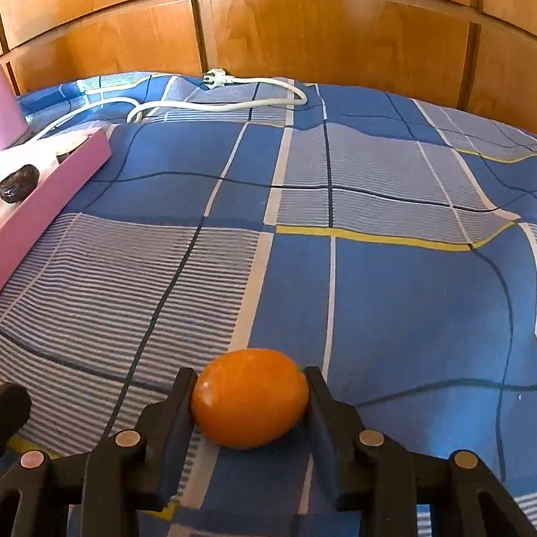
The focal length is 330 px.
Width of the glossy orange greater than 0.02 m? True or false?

true

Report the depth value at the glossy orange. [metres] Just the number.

0.095

